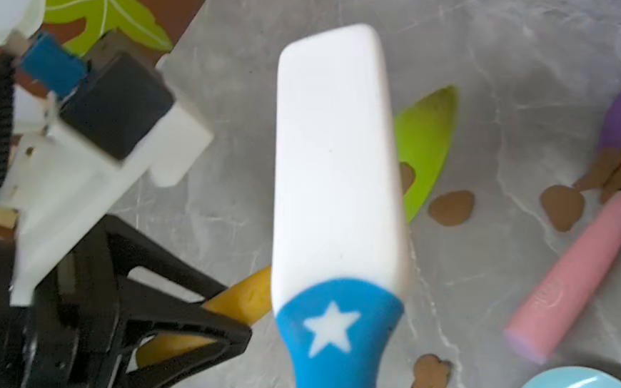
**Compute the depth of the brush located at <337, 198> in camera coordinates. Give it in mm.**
121 millimetres.

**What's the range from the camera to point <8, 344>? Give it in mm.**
179 millimetres.

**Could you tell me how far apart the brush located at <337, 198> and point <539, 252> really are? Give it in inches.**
8.4 inches.

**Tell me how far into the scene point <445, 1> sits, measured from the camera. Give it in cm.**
40.3 centimetres.

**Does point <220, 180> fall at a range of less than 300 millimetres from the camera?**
Nope.

